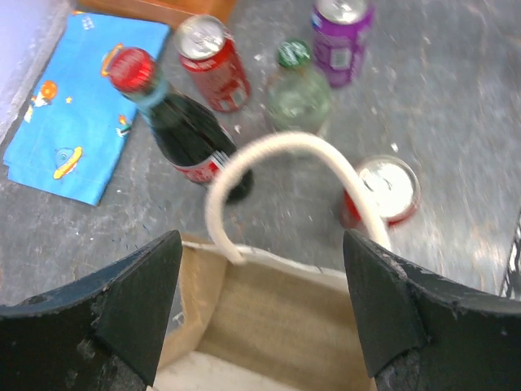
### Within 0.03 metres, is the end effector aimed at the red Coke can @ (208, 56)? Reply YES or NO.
NO.

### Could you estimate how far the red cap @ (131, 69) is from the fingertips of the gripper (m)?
0.120 metres.

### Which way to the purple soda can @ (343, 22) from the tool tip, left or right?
Right.

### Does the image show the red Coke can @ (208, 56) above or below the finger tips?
Above.

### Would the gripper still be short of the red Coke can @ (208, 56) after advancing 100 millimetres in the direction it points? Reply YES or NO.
YES.

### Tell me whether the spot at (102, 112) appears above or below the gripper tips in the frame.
Above.

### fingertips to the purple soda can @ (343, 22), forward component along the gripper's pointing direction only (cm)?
25.2 centimetres.

